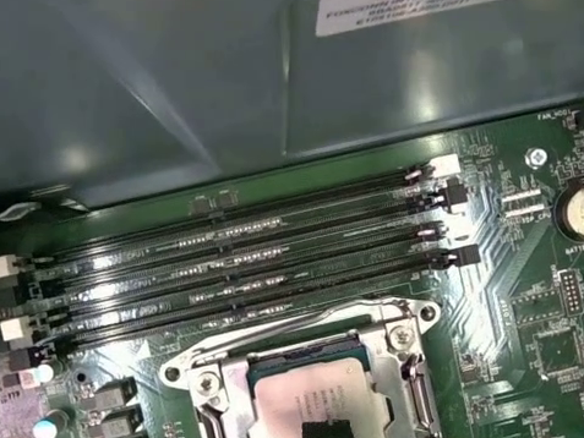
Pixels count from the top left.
(1) Give me the depth of the silvery cpu cover at (396, 403). I need it in inches. A rough figure will do.
Solution: approx. 6 inches
(2) Which of the surface at (436, 433) and the grey power supply at (157, 63) is at the front, depth-wise?
Solution: the grey power supply at (157, 63)
(3) What depth would a depth sensor at the camera report for the surface at (371, 142), in inches? A rough figure will do.
Solution: approx. 7 inches
(4) For this photo, is the surface at (558, 316) or the surface at (506, 81) closer to the camera?
Solution: the surface at (506, 81)
(5) How far is the grey power supply at (157, 63) away from the silvery cpu cover at (396, 403), in inches? A rough figure will do.
Solution: approx. 5 inches
(6) Say which is more distant from the camera: the surface at (582, 162) or the surface at (398, 55).
Solution: the surface at (582, 162)
(7) How far into the scene is the surface at (445, 87), counting from the camera, in inches? A rough figure will do.
Solution: approx. 5 inches
(8) Length of the straight line joining the surface at (582, 162) and the surface at (445, 87), in inches? A rough figure will do.
Solution: approx. 4 inches
